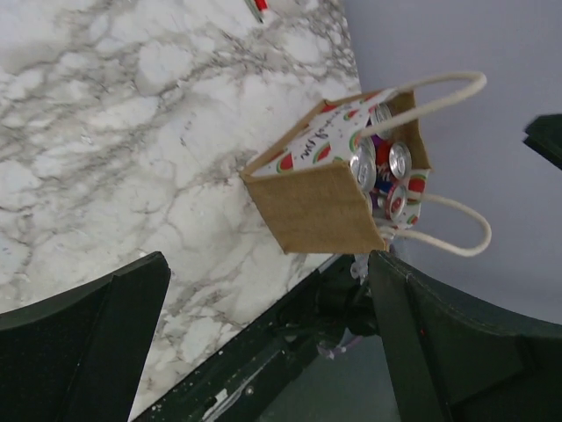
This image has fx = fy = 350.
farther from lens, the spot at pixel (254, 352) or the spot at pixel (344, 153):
spot at pixel (254, 352)
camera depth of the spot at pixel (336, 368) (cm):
59.0
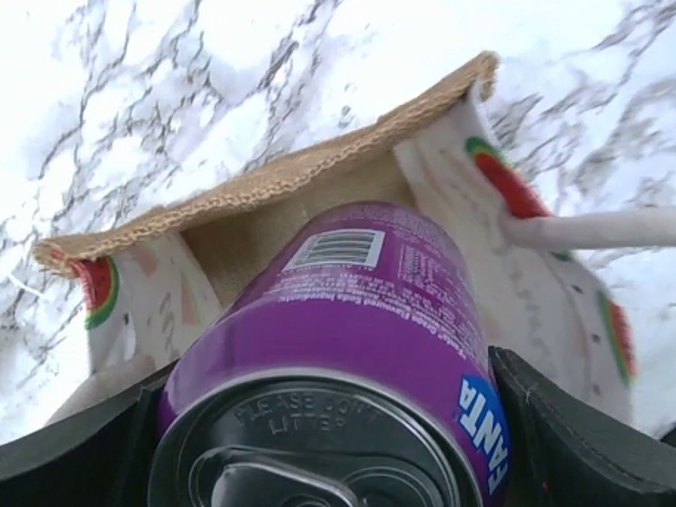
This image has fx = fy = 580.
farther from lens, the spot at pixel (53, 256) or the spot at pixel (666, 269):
spot at pixel (666, 269)
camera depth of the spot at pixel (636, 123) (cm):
31.4
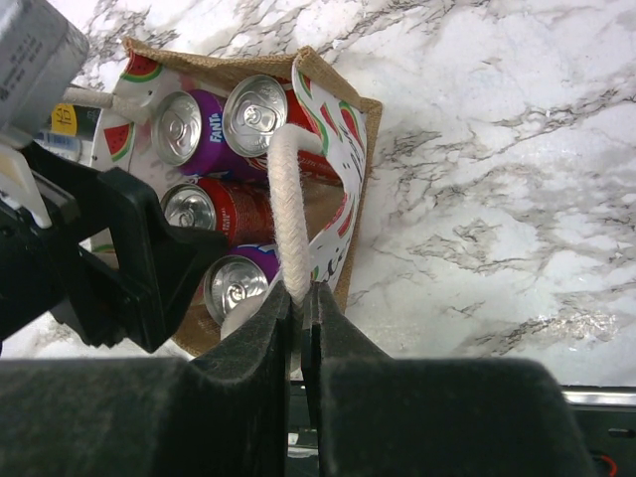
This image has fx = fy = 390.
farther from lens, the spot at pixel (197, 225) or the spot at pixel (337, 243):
spot at pixel (197, 225)
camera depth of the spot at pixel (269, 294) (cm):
12.8
